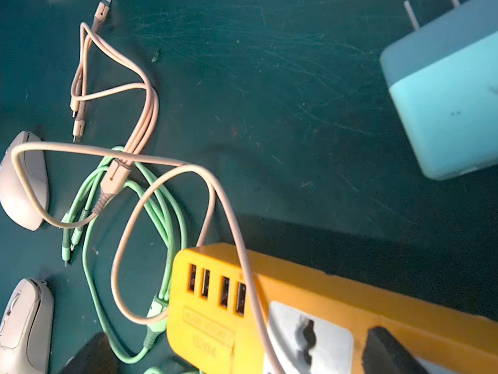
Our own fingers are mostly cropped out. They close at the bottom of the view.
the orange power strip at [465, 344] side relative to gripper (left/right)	Right
